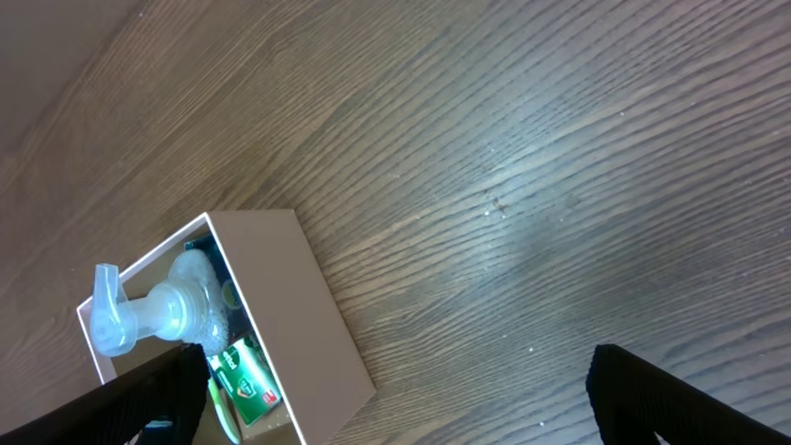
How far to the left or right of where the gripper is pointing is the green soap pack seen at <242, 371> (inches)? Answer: The side-to-side move that centers the gripper on the green soap pack seen at <242, 371> is 5.6 inches to the left.
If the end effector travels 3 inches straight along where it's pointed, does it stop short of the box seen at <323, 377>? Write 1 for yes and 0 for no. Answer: 1
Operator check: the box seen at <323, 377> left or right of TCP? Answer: To bring the tool in line with the box seen at <323, 377>, nudge it left.
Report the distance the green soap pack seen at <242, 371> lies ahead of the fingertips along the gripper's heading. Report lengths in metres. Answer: Only counting the approach direction, the green soap pack seen at <242, 371> is forward of the fingertip plane by 0.213 metres.
